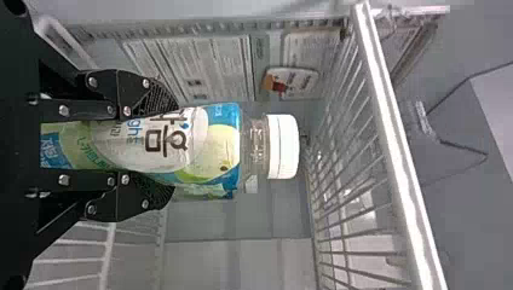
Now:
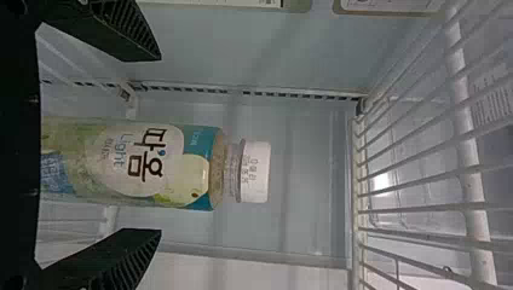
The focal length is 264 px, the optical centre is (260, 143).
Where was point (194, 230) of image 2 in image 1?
[215, 227]
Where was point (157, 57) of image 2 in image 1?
hidden
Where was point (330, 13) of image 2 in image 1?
[277, 101]
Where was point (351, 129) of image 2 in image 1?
[305, 154]
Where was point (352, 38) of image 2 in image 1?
[292, 109]
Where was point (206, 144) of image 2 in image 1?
moved
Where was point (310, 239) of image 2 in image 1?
[288, 224]
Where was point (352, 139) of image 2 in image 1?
[306, 160]
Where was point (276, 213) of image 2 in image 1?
[266, 211]
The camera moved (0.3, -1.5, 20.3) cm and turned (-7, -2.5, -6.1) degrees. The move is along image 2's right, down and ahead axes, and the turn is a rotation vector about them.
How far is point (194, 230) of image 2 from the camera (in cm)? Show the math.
Same point in image 1: (215, 227)
Lens distortion: small
Without the rotation = (215, 227) rotated by (7, 2.5, 6.1) degrees = (221, 188)
Disparity in y = 188 − 230 = -42 px
Pixels from centre = 188 − 143 = 45 px
Depth = (focal length × move down − pixels from centre × move ahead) ÷ disparity = (264 × (-1.5) − 45 × 20.3) ÷ (-42) = (-396 − 913.5) ÷ (-42) = -1309.5 ÷ (-42) = 31.2 cm
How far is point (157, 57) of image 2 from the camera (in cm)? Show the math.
Same point in image 1: hidden, so can't triangulate
Estimated depth ≈ 16.7 cm
